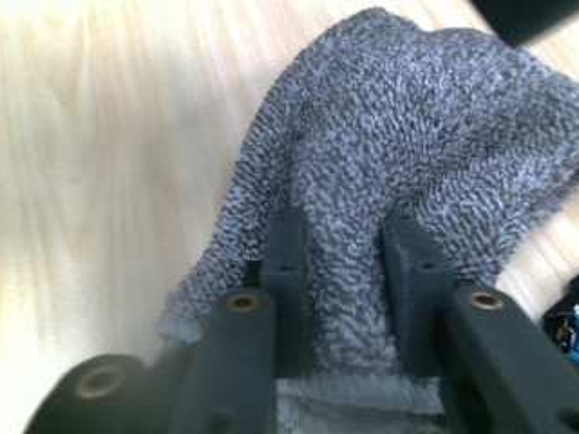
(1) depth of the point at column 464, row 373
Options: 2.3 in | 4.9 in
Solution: 2.3 in
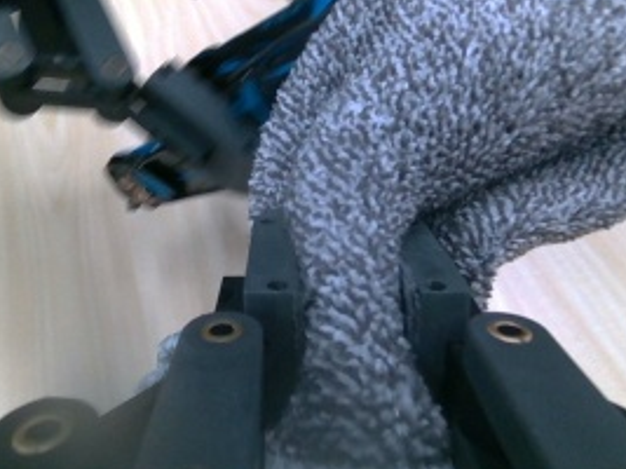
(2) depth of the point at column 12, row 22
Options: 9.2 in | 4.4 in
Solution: 4.4 in
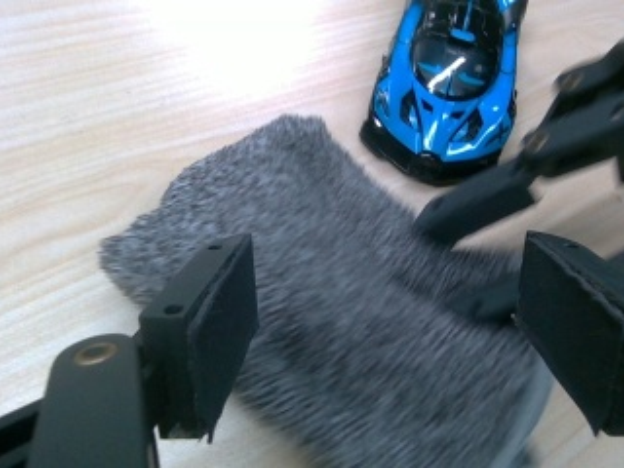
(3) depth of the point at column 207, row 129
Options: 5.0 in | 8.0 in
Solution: 8.0 in
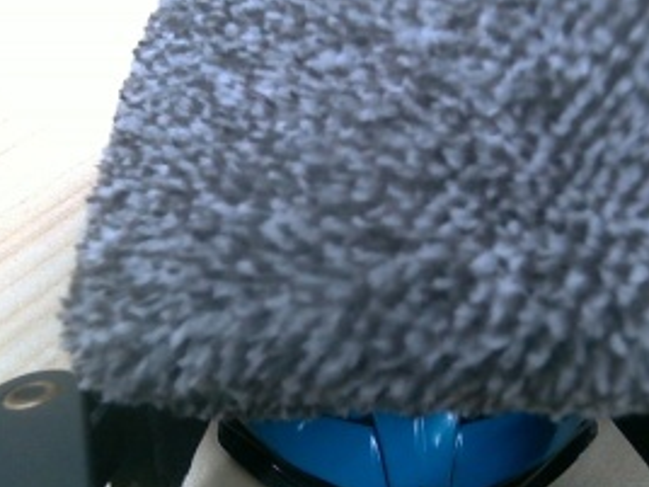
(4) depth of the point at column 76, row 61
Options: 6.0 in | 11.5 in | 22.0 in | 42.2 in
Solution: 6.0 in
